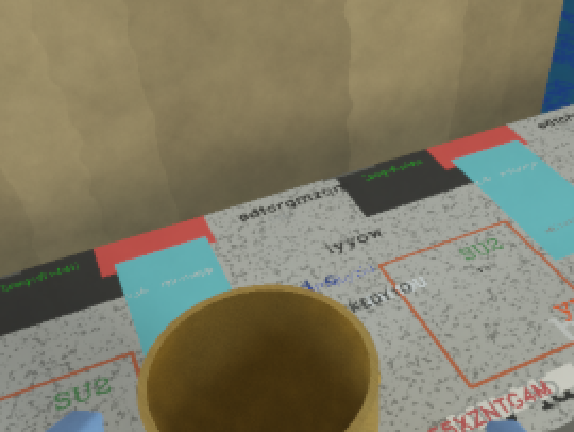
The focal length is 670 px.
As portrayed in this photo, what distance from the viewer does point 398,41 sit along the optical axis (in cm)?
80.0

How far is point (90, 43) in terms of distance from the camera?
0.672m

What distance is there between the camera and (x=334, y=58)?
0.781 m

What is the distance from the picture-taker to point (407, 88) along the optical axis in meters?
0.845

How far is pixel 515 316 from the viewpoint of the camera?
34.7 cm

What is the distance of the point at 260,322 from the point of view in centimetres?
25.3

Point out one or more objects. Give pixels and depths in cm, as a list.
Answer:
- mug [268, 413]: 29.1 cm

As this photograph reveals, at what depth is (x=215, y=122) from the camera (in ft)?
2.533
